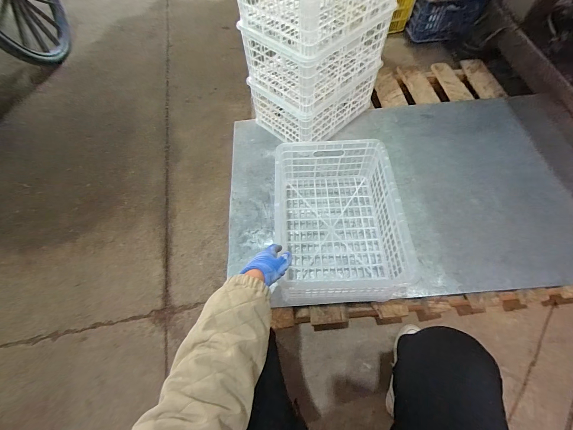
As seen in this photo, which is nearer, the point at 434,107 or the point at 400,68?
the point at 434,107

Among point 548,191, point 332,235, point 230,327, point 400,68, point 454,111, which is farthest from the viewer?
point 400,68

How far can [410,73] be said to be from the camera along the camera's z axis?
3.943 ft

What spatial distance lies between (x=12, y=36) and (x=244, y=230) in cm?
149.8

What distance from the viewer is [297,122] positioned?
0.89 metres

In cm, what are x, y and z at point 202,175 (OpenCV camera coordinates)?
(-35.8, -16.7, 112.9)

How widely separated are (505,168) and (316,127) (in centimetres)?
67.0

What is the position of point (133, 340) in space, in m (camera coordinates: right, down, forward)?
(-0.472, 0.388, 0.818)

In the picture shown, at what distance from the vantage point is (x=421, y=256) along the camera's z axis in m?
0.77

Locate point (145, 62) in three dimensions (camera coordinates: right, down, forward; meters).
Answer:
(-0.772, -0.831, 1.448)

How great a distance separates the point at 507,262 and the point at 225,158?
1.03 m

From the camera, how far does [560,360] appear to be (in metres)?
0.75

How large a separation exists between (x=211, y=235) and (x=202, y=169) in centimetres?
32.5

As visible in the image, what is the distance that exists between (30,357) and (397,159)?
135.5cm

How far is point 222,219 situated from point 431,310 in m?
0.77

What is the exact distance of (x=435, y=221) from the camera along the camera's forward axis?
0.83m

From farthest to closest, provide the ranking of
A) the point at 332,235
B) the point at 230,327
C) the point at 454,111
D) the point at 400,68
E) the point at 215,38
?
the point at 215,38 > the point at 400,68 > the point at 454,111 > the point at 332,235 > the point at 230,327

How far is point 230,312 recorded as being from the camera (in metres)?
0.37

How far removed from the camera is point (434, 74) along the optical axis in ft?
3.97

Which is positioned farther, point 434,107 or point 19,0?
point 19,0

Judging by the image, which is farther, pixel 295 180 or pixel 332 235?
pixel 295 180

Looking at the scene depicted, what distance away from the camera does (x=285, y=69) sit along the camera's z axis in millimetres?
771

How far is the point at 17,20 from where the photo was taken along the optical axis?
49.63 inches
